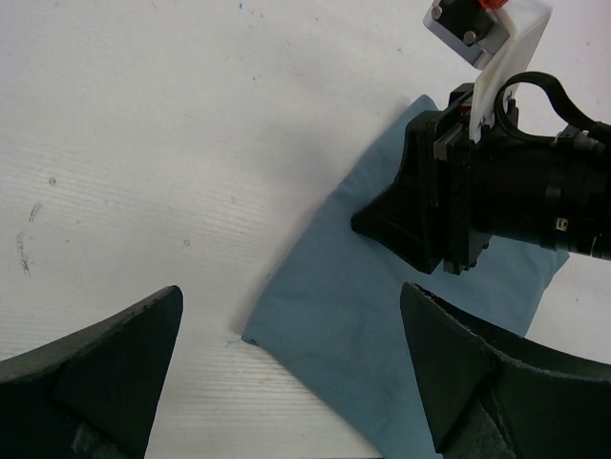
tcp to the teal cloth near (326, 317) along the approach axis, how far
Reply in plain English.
Counting only the direction the gripper points, the teal cloth near (326, 317) is ahead of the jaw tips by 6.7 cm.

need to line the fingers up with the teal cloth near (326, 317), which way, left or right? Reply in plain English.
The lateral correction needed for the teal cloth near (326, 317) is to the right.

